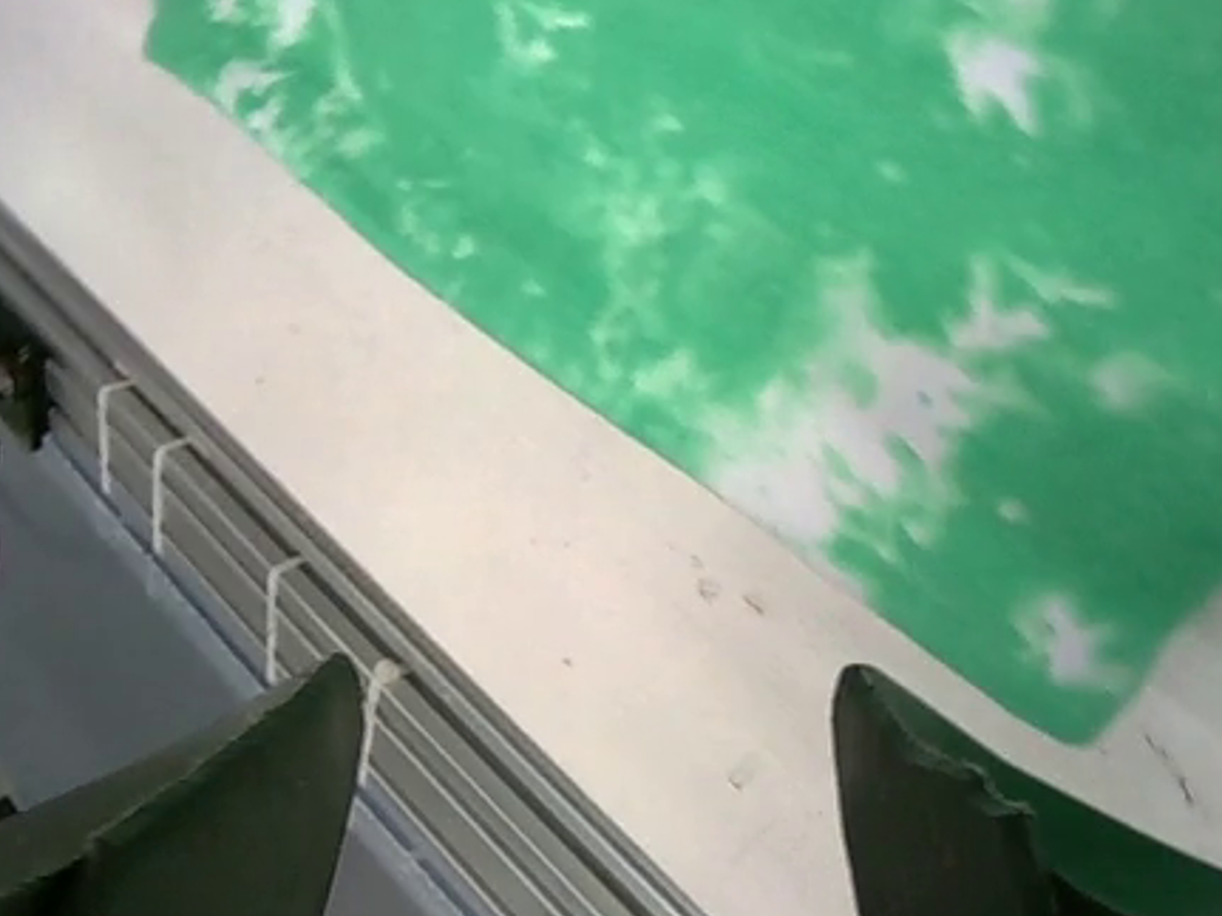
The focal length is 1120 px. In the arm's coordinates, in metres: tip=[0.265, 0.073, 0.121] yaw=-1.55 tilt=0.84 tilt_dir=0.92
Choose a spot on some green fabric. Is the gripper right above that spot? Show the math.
Green fabric: pixel (985, 216)
Spot straight below the gripper: (866, 546)
Gap right in the picture ≈ 0.012 m
Gap up in the picture ≈ 0.056 m
Picture right, in the arm's axes = (cos(yaw), sin(yaw)) = (cos(-1.55), sin(-1.55)) = (0.021, -1.000)
Picture up, in the arm's axes = (-sin(yaw), cos(yaw)) = (1.000, 0.021)
Move = gap right * picture right + gap up * picture up = 0.012 * (0.021, -1.000) + 0.056 * (1.000, 0.021) = (0.056, -0.011) m
Goal = tip + move = (0.265, 0.073) + (0.056, -0.011) = (0.321, 0.062) m
Distance to move = sqrt(0.056^2 + (-0.011)^2) = 0.057 m
Lined up (within 0.02 m)? 0.057 >= 0.02, so no
